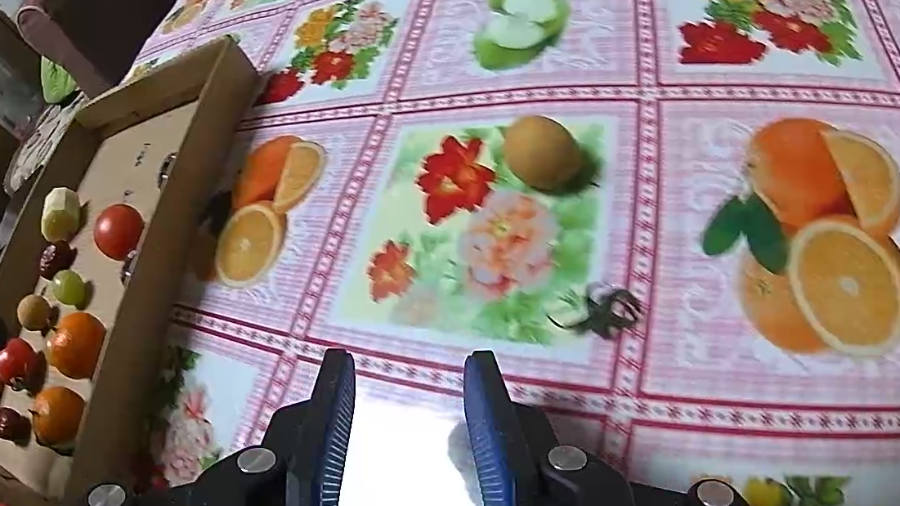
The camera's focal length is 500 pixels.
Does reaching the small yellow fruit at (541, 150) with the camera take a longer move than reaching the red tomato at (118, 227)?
no
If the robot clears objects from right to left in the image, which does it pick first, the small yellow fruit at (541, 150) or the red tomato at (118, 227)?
the small yellow fruit
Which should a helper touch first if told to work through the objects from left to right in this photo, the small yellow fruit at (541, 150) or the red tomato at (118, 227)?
the red tomato
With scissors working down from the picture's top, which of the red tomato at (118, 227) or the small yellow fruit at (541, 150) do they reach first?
the small yellow fruit
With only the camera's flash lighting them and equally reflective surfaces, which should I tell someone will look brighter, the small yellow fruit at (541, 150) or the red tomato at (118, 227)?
the small yellow fruit
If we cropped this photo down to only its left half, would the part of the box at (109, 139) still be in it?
yes
